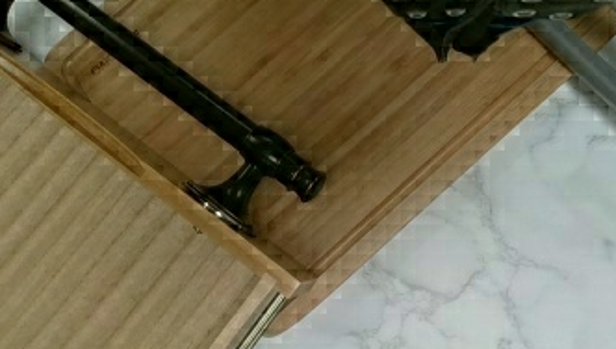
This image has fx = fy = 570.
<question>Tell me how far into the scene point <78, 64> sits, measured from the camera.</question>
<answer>0.470 metres</answer>
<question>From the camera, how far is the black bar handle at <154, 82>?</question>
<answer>0.393 metres</answer>
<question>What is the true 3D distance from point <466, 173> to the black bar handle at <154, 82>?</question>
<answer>0.236 metres</answer>
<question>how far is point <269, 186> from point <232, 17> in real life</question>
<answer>0.139 metres</answer>
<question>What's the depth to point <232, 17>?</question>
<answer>0.456 metres</answer>
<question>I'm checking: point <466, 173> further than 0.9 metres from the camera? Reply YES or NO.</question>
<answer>NO</answer>
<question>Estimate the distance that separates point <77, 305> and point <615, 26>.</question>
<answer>0.455 metres</answer>
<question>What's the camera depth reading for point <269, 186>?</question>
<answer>0.436 metres</answer>
